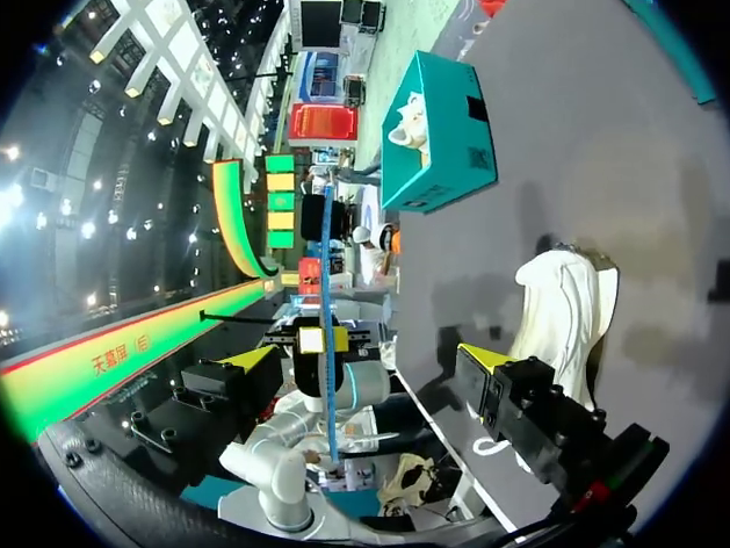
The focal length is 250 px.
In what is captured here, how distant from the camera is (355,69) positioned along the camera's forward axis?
5307 mm

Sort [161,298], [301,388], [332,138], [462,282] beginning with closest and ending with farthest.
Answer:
[301,388]
[462,282]
[161,298]
[332,138]

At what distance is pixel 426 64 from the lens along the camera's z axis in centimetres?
34.7

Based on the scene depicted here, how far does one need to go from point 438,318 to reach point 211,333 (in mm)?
8224

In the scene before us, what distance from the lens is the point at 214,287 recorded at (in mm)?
7487

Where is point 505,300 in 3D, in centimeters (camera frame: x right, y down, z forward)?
(24.4, 4.8, 37.7)

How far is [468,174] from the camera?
14.92 inches

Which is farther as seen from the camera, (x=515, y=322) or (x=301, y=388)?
(x=515, y=322)

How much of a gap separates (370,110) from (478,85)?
6248mm

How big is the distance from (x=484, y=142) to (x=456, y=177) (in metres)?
0.09

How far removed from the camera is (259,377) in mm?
91

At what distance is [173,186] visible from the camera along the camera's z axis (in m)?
4.91

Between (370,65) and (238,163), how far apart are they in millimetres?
4913

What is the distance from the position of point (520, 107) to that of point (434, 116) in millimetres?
158

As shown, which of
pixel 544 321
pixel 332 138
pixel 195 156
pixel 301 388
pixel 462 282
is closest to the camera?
pixel 544 321

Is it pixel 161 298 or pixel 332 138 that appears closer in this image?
pixel 161 298

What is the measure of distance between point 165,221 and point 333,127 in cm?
591.9

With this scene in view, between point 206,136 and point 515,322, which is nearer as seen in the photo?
point 515,322

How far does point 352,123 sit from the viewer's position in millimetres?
7014

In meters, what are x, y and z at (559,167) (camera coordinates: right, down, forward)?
(0.267, -0.141, 0.234)

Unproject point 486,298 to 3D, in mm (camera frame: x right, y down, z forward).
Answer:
(236, 50, 434)

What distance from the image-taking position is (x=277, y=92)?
7043 mm

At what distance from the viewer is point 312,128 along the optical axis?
22.715ft
